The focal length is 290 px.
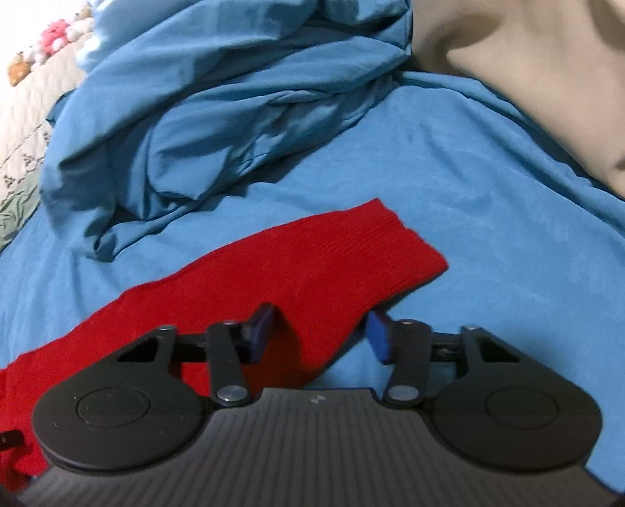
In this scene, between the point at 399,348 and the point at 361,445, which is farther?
the point at 399,348

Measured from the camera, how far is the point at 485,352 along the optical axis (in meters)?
0.08

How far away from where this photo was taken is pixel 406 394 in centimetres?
5.8

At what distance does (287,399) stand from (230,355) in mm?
26

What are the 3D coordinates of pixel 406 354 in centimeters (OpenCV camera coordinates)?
(2.5, 2.9, 7.5)

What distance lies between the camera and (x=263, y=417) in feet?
0.17

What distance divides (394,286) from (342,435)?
3.75 inches

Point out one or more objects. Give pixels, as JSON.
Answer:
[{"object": "bunched blue duvet", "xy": [218, 117]}, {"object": "beige curtain", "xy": [528, 70]}]

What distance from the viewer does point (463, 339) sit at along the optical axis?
80mm

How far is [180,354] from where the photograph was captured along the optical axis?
81 millimetres

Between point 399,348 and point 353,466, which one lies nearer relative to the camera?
point 353,466

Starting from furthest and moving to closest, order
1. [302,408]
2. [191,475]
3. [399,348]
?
[399,348] > [302,408] > [191,475]

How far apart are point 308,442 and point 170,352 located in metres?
0.05

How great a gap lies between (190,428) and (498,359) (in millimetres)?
84

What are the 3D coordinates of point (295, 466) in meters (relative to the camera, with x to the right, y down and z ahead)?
(-0.004, 0.037, 0.040)

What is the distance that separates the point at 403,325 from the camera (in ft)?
0.31

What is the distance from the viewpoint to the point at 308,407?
2.18 inches

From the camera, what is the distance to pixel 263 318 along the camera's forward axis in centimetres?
10.9
